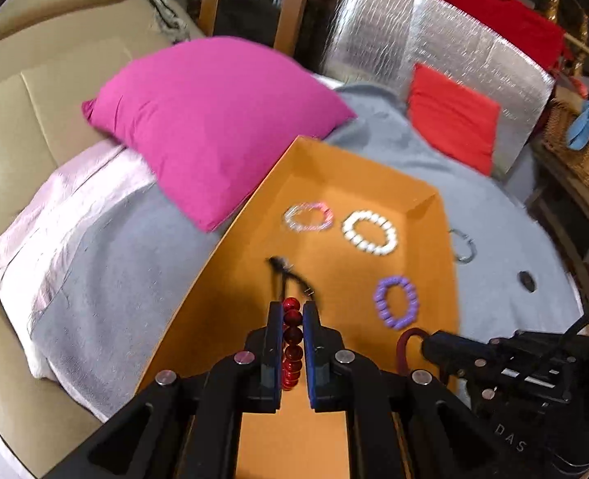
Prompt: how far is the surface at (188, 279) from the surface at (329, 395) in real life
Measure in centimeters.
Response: 18.2 cm

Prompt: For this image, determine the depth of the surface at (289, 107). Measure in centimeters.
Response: 31.0 cm

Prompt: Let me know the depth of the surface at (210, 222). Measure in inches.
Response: 8.6 in

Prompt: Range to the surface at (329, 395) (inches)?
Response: 2.5 in

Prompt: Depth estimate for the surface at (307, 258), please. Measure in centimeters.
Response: 24.3 cm

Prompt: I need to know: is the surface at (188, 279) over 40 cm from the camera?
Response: No

